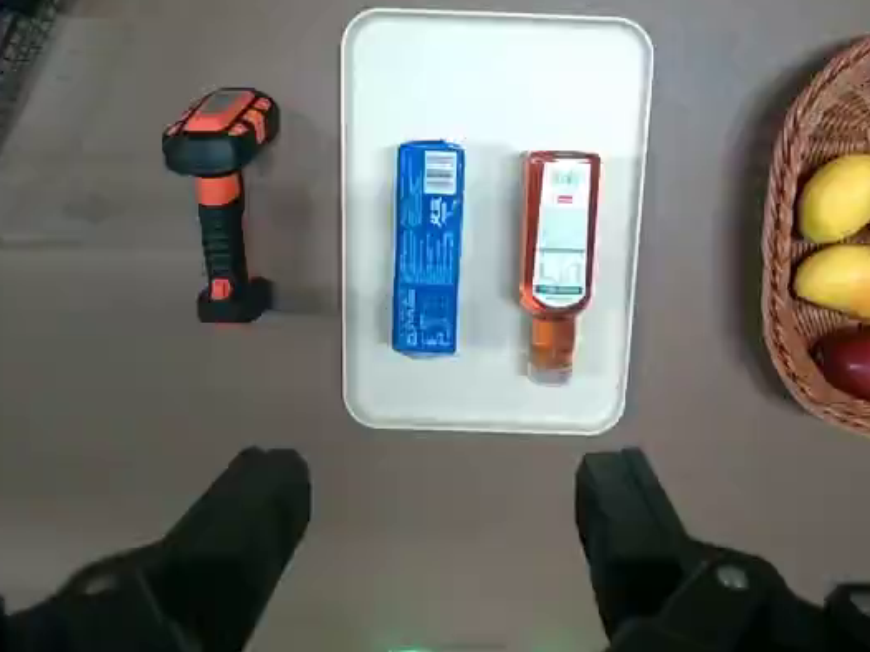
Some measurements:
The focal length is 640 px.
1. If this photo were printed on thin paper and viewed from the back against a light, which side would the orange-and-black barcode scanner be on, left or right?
Right
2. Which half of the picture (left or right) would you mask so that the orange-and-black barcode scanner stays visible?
Right
